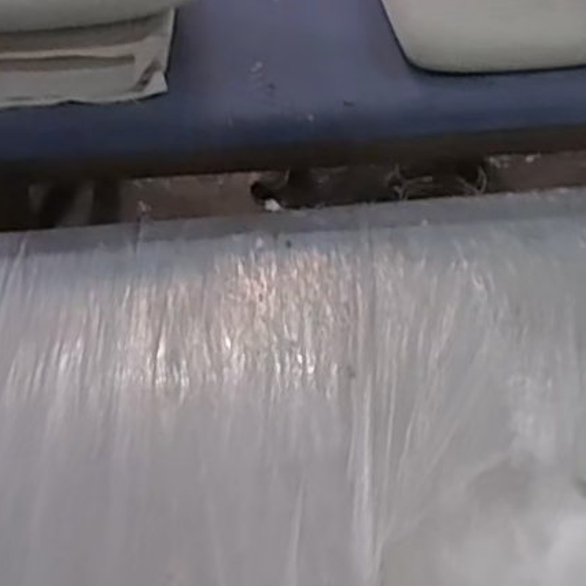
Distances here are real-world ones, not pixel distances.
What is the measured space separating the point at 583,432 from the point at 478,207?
1.587 feet

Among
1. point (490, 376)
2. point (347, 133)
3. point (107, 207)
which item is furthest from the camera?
point (107, 207)

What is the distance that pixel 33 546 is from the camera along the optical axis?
3.100 feet

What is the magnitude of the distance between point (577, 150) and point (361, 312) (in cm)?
157.2

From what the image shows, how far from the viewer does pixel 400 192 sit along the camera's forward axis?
98.65 inches

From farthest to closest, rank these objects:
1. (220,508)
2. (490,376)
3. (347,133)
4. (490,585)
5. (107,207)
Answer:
(107,207)
(347,133)
(490,376)
(220,508)
(490,585)

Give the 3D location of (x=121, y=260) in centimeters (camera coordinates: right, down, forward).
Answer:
(-26.9, -5.2, 128.2)

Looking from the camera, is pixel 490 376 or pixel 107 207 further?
pixel 107 207

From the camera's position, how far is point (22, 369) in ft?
3.68

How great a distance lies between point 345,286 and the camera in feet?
4.02

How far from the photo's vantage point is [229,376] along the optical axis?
110.2cm

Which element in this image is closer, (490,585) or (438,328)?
(490,585)

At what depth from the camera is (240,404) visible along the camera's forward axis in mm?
1072

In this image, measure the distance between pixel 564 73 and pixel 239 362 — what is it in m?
0.78

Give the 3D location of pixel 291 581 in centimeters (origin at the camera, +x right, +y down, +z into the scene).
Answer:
(-0.2, 30.8, 89.8)

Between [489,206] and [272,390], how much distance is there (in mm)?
532

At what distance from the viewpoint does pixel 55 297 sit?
1.22 metres

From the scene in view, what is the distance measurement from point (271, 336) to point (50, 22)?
2.272ft

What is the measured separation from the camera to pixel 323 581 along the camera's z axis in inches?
35.18

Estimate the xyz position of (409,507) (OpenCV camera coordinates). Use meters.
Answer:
(0.130, 0.239, 0.939)

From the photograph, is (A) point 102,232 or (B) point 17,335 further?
(A) point 102,232

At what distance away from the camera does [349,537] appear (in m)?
0.93

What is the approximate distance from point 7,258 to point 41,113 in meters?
0.24
